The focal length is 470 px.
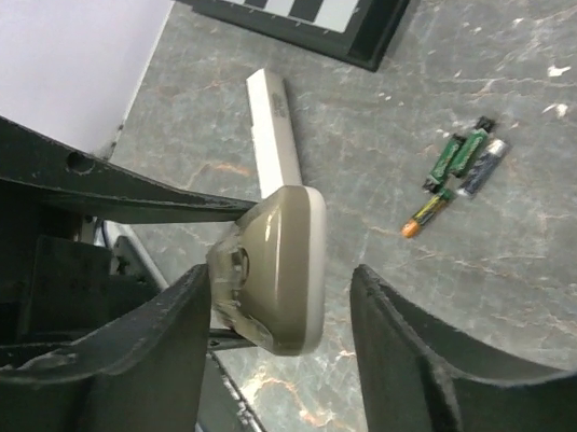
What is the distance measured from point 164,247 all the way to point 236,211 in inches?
14.94

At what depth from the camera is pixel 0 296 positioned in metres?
0.16

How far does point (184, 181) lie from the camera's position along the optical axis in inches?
21.26

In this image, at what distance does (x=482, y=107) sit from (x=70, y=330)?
0.28 meters

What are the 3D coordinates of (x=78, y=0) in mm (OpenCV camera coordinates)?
(-284, -291, 626)

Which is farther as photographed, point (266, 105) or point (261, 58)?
point (261, 58)

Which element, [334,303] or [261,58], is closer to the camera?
[334,303]

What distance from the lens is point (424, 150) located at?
33.7 cm

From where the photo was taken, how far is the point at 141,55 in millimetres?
699

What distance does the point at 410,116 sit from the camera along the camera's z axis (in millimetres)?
349

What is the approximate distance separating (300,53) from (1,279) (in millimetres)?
349

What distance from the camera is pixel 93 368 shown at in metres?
0.07

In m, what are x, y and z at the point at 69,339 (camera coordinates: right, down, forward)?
(-0.083, 0.047, 0.175)

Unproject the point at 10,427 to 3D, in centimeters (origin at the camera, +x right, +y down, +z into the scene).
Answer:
(-2.7, 2.0, 4.4)

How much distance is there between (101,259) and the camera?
212mm

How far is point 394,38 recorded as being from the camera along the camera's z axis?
36.9 cm

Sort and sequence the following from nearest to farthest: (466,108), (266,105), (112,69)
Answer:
(466,108) → (266,105) → (112,69)

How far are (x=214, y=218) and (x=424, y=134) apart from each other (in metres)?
0.20

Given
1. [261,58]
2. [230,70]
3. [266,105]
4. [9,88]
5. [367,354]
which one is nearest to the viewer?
[367,354]

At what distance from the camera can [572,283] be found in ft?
0.86

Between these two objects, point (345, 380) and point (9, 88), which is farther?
point (9, 88)

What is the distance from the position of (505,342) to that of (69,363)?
0.27 m

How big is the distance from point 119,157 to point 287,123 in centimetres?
33.6
